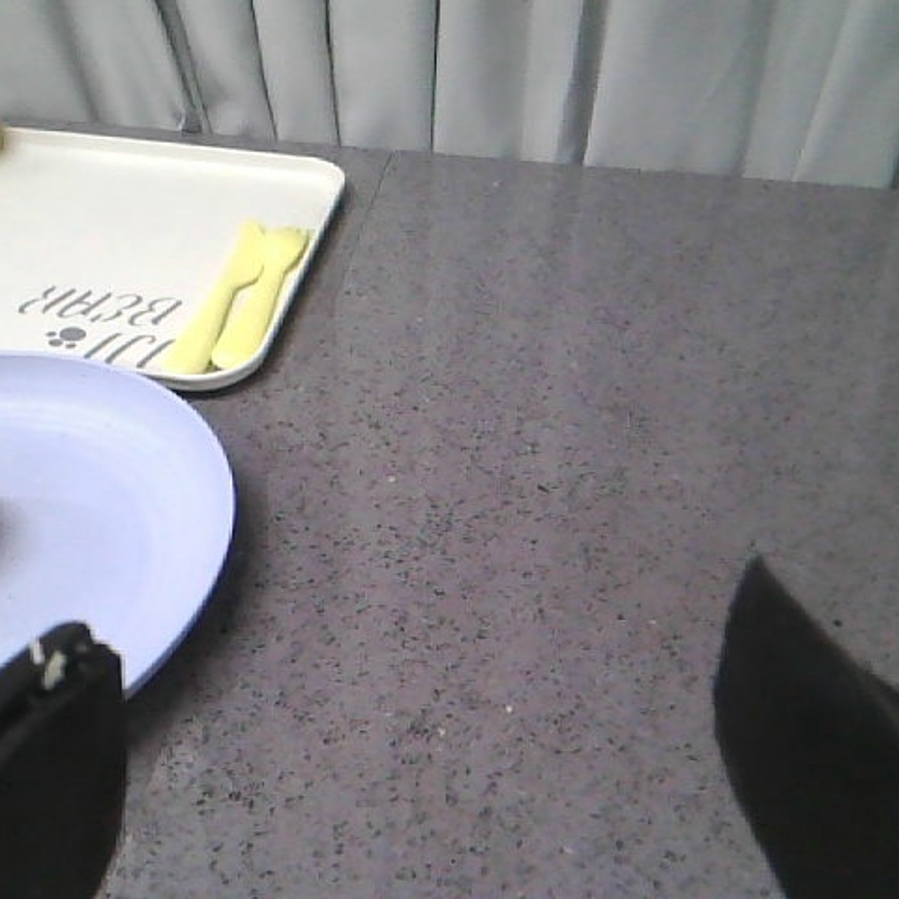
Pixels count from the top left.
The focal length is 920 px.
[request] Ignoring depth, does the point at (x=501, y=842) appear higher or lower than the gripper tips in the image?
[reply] In the image, the point at (x=501, y=842) appears lower than the gripper tips.
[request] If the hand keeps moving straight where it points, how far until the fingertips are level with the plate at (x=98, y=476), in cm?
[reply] Around 27.0 cm forward.
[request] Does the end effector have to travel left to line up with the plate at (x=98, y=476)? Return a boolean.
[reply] True
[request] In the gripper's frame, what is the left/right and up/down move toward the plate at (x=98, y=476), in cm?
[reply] It's 13.4 cm left and 9.0 cm down.
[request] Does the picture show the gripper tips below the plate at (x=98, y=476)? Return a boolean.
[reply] True.
